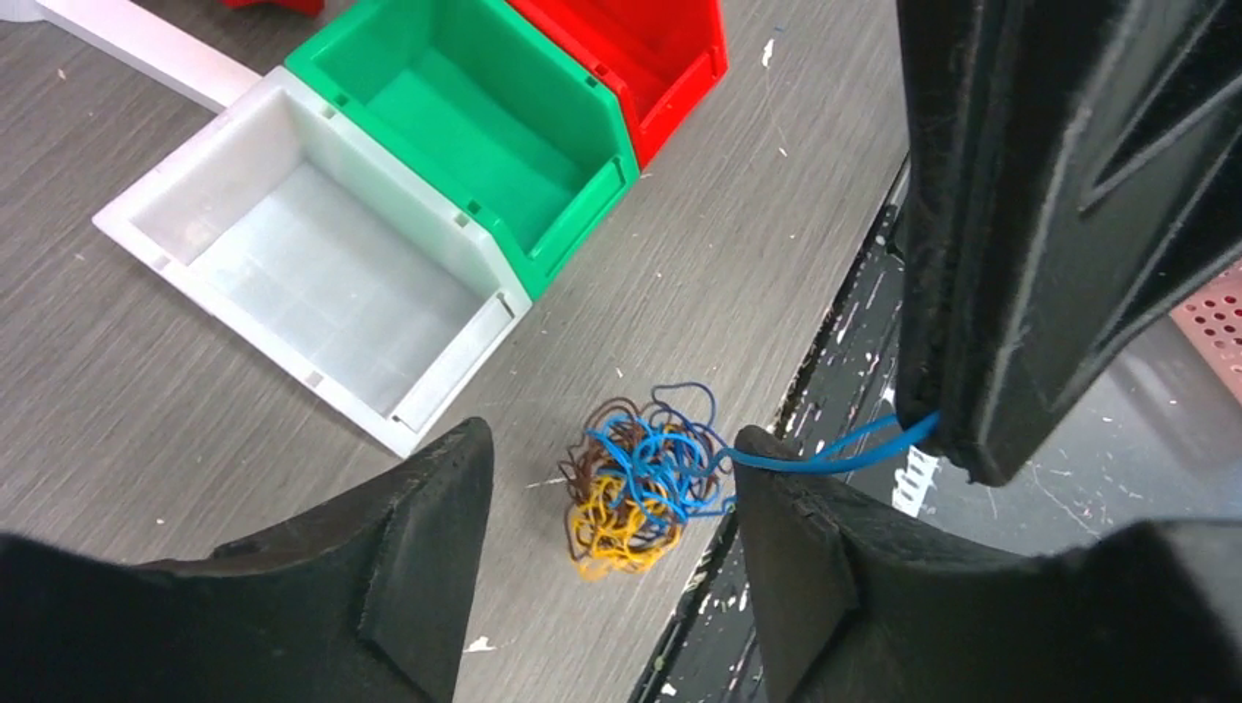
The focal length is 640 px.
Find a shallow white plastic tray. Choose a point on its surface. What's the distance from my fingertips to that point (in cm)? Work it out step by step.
Where the fingertips would meet: pixel (610, 431), depth ~ 14.9 cm
Shallow white plastic tray: pixel (281, 220), depth ~ 38.6 cm
Ahead = object depth - fingertip depth = 38.6 - 14.9 = 23.7 cm
Right of the fingertips ~ -20.5 cm
Down from the fingertips ~ -10.1 cm
Total distance = sqrt(ahead**2 + right**2 + down**2) = sqrt(23.7**2 + (-20.5)**2 + (-10.1)**2) = 32.9 cm
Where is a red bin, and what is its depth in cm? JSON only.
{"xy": [645, 43], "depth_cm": 48.5}
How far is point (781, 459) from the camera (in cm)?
11.4
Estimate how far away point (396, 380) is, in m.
0.388
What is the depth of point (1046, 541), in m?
0.511
